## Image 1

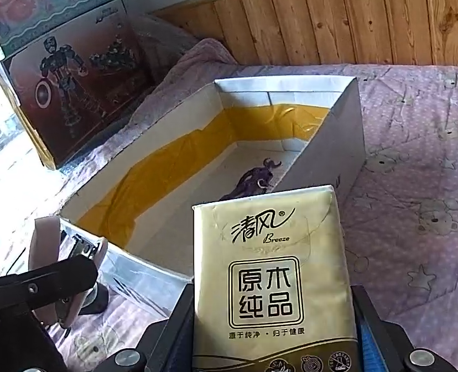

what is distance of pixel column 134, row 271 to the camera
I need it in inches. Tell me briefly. I'd say 10.0 inches.
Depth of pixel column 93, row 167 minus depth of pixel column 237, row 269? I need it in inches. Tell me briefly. 23.9 inches farther.
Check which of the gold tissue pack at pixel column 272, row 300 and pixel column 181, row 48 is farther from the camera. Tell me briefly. pixel column 181, row 48
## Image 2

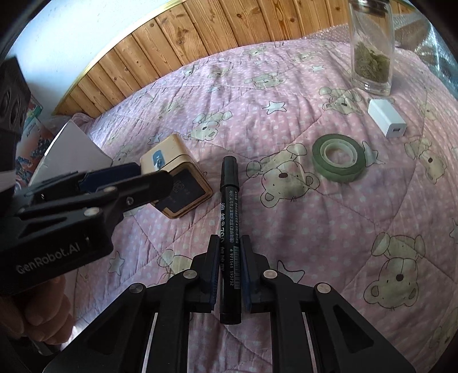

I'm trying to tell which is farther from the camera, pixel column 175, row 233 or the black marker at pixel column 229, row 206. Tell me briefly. It's pixel column 175, row 233.
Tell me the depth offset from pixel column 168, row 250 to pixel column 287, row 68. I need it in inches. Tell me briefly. Just about 3.5 inches.
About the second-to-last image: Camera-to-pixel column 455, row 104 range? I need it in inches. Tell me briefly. Close to 18.6 inches.
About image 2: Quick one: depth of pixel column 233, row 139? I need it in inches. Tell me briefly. The camera is 7.2 inches from pixel column 233, row 139.
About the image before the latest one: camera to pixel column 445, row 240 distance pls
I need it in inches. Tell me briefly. Looks like 11.3 inches.
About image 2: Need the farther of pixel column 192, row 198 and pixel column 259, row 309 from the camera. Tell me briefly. pixel column 192, row 198
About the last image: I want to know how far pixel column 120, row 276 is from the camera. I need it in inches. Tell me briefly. Around 5.8 inches.
